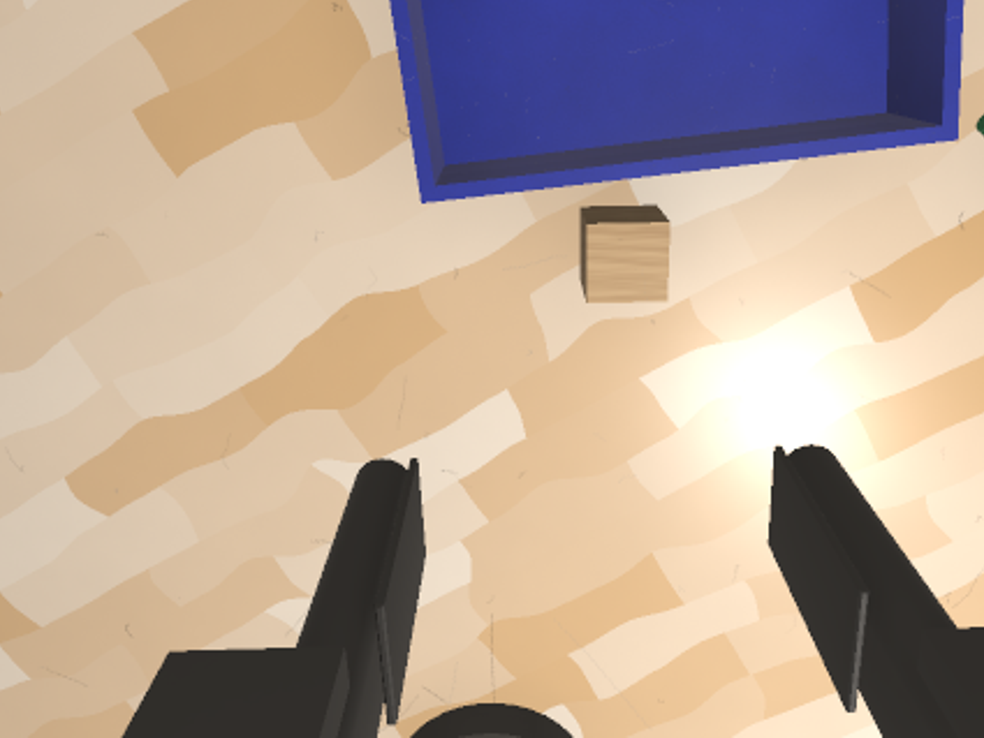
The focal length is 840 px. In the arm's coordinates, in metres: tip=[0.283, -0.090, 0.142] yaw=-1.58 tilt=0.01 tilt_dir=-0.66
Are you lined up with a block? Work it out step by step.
Block: at (623, 253)
Spot straight below the gripper: (551, 244)
Offset right in the picture ≈ 0.023 m
Offset up in the picture ≈ 0.003 m
Picture right, in the arm's axes = (cos(yaw), sin(yaw)) = (cos(-1.58), sin(-1.58)) = (-0.009, -1.000)
Picture up, in the arm's axes = (-sin(yaw), cos(yaw)) = (1.000, -0.009)
Move = offset right * picture right + offset up * picture up = 0.023 * (-0.009, -1.000) + 0.003 * (1.000, -0.009) = (0.003, -0.023) m
Target = tip + move = (0.283, -0.090) + (0.003, -0.023) = (0.286, -0.113) m
Distance to move = sqrt(0.003^2 + (-0.023)^2) = 0.023 m
Lined up (within 0.02 m)? 0.023 >= 0.02, so no
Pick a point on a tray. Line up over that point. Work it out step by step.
Tray: at (674, 24)
Spot straight below the gripper: (551, 244)
Offset right in the picture ≈ 0.043 m
Offset up in the picture ≈ 0.075 m
Picture right, in the arm's axes = (cos(yaw), sin(yaw)) = (cos(-1.58), sin(-1.58)) = (-0.009, -1.000)
Picture up, in the arm's axes = (-sin(yaw), cos(yaw)) = (1.000, -0.009)
Move = offset right * picture right + offset up * picture up = 0.043 * (-0.009, -1.000) + 0.075 * (1.000, -0.009) = (0.075, -0.044) m
Target = tip + move = (0.283, -0.090) + (0.075, -0.044) = (0.358, -0.134) m
Distance to move = sqrt(0.075^2 + (-0.044)^2) = 0.087 m
Lined up before the move (within 0.02 m)? 0.087 >= 0.02, so no
